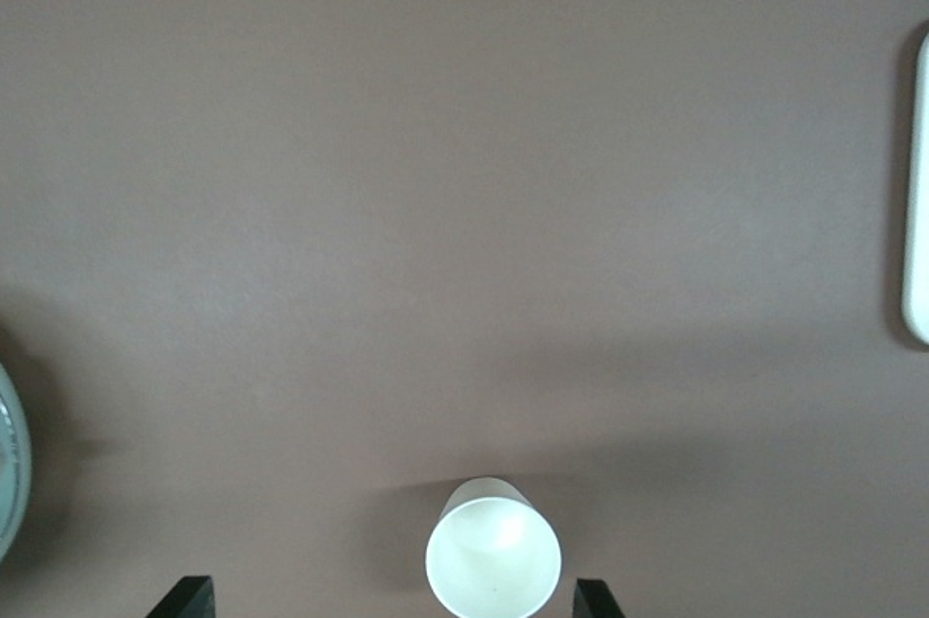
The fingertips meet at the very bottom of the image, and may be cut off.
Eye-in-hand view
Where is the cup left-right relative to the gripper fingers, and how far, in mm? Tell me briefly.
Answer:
Estimate: 42 mm to the right.
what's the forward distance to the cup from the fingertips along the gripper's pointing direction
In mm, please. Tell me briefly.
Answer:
Roughly 257 mm ahead of the tips.
